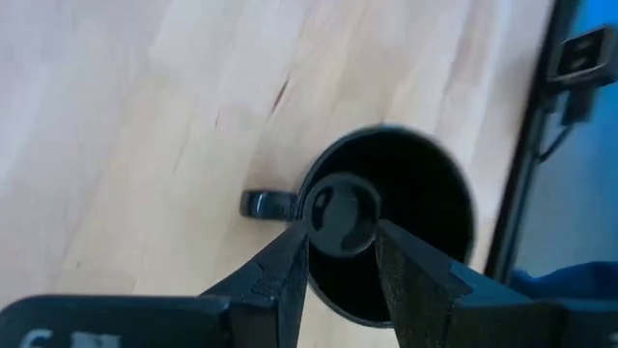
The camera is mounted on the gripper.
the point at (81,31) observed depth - 8.3 inches
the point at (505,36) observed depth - 12.1 inches
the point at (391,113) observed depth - 10.7 inches
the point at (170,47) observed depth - 8.9 inches
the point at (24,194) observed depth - 7.8 inches
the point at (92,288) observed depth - 8.1 inches
